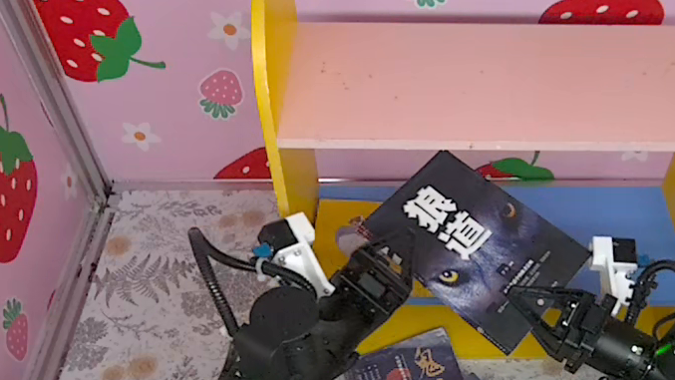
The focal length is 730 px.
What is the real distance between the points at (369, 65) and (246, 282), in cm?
46.2
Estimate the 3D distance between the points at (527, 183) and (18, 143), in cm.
81.1
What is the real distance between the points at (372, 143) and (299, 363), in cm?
23.4
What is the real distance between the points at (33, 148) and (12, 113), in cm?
7.6
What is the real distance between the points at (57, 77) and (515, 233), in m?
0.749
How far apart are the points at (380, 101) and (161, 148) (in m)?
0.594
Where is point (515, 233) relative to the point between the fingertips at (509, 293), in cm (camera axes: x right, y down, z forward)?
1.0, -6.5, 2.7
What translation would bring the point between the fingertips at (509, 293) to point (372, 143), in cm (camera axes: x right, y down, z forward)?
-14.4, -15.1, -5.9
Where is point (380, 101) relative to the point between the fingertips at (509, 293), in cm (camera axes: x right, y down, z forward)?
-13.7, -20.0, -2.2
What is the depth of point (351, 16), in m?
1.046
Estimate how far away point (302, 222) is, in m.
0.721
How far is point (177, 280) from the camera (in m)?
1.121
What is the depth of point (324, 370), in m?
0.661
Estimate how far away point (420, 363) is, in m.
0.993
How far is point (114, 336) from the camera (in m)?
1.051
